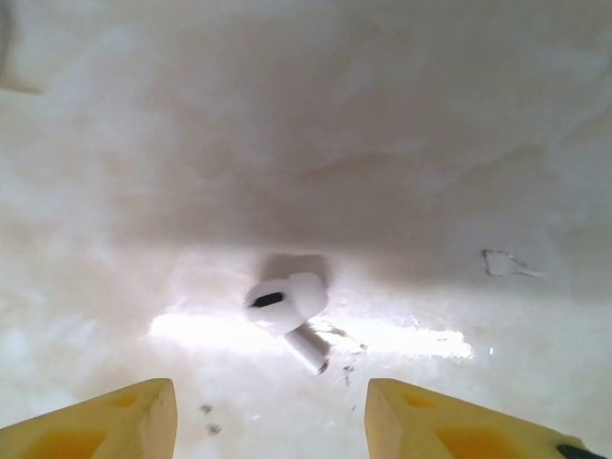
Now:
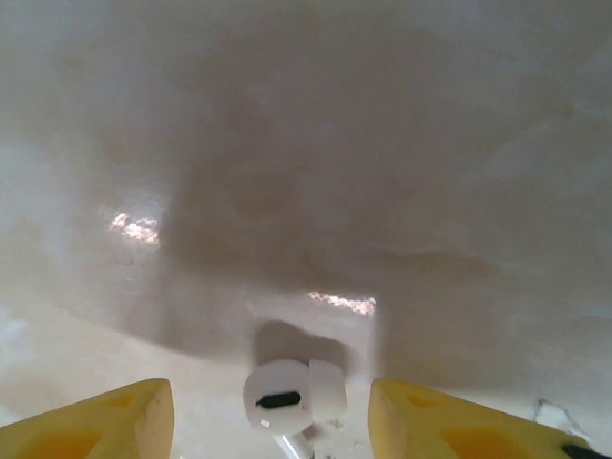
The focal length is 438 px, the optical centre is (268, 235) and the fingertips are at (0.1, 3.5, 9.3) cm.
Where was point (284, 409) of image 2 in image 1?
[276, 308]
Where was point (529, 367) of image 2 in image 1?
[457, 224]
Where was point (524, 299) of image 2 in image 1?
[423, 169]
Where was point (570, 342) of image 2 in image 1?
[476, 190]
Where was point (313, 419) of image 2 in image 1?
[302, 314]
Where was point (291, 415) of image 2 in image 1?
[284, 314]
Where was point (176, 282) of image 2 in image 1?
[180, 248]
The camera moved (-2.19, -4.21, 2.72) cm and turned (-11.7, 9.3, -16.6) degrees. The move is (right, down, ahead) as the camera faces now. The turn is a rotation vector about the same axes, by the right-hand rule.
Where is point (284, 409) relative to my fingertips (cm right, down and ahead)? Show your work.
In image 1: (276, 308)
Lens distortion: small
With the camera's turn undone = (276, 308) rotated by (11.7, -9.3, 16.6) degrees = (197, 208)
Parallax in y = 208 - 409 = -201 px
Pixels from centre = 208 - 235 = -27 px
Depth = (focal length * move down - pixels from centre * move ahead) / parallax = (438 * (-4.21) - (-27) * 2.72) / (-201) = (-1843.98 - (-73.44)) / (-201) = -1770.54 / (-201) = 8.8 cm
Right of the camera = (x - centre x) * depth / focal length = (284 - 268) * 8.8 / 438 = 0.3 cm
Down from the camera = (y - centre y) * depth / focal length = (409 - 235) * 8.8 / 438 = 3.5 cm
From the fingertips = (right, down, depth) - fingertips = (0.3, 3.5, 8.8) - (0.1, 3.5, 9.3) = (0.2, 0.0, -0.5) cm
Between the fingers? yes
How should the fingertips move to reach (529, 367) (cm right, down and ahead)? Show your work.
In image 1: (457, 224)
Lens distortion: small
With the camera's turn undone = (457, 224) rotated by (11.7, -9.3, 16.6) degrees = (388, 180)
Parallax in y = 180 - 367 = -187 px
Pixels from centre = 180 - 235 = -55 px
Depth = (focal length * move down - pixels from centre * move ahead) / parallax = (438 * (-4.21) - (-55) * 2.72) / (-187) = (-1843.98 - (-149.6)) / (-187) = -1694.38 / (-187) = 9.1 cm
Right of the camera = (x - centre x) * depth / focal length = (529 - 268) * 9.1 / 438 = 5.4 cm
Down from the camera = (y - centre y) * depth / focal length = (367 - 235) * 9.1 / 438 = 2.7 cm
From the fingertips = (right, down, depth) - fingertips = (5.4, 2.7, 9.1) - (0.1, 3.5, 9.3) = (5.3, -0.8, -0.2) cm
Between the fingers? no
